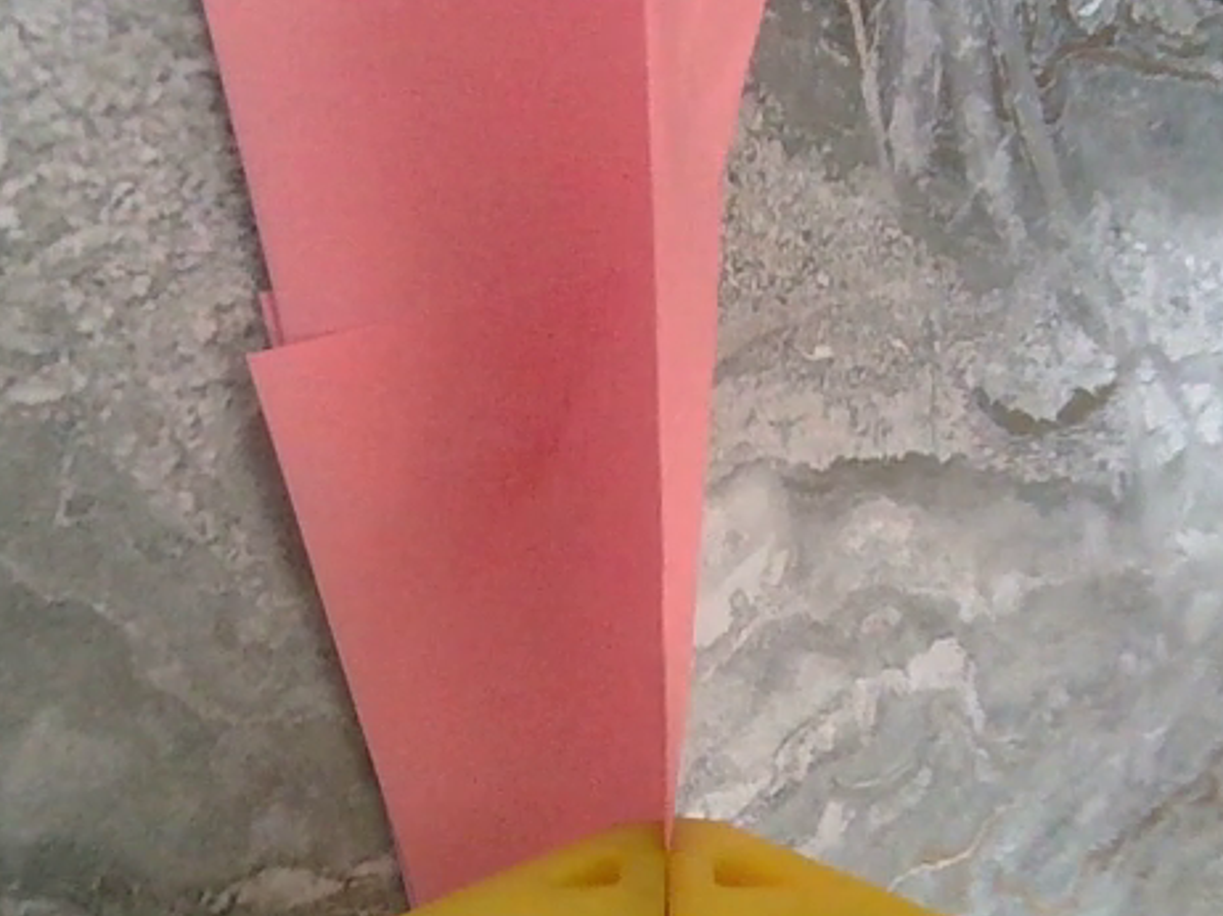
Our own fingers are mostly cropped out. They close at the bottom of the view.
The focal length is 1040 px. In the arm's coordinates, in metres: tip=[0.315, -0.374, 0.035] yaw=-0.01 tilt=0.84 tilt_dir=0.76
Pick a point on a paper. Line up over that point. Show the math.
Paper: pixel (483, 54)
Going straight down, the gripper lands at: (564, 848)
Gap right in the image ≈ -0.014 m
Gap up in the image ≈ 0.077 m
Image right, in the arm's axes = (cos(yaw), sin(yaw)) = (cos(-0.01), sin(-0.01)) = (1.000, -0.010)
Image up, in the arm's axes = (-sin(yaw), cos(yaw)) = (0.010, 1.000)
Move = gap right * image right + gap up * image up = -0.014 * (1.000, -0.010) + 0.077 * (0.010, 1.000) = (-0.013, 0.077) m
Goal = tip + move = (0.315, -0.374) + (-0.013, 0.077) = (0.302, -0.297) m
Length of the move = sqrt((-0.013)^2 + 0.077^2) = 0.078 m
Lined up to begin with (within 0.02 m)? 0.078 >= 0.02, so no
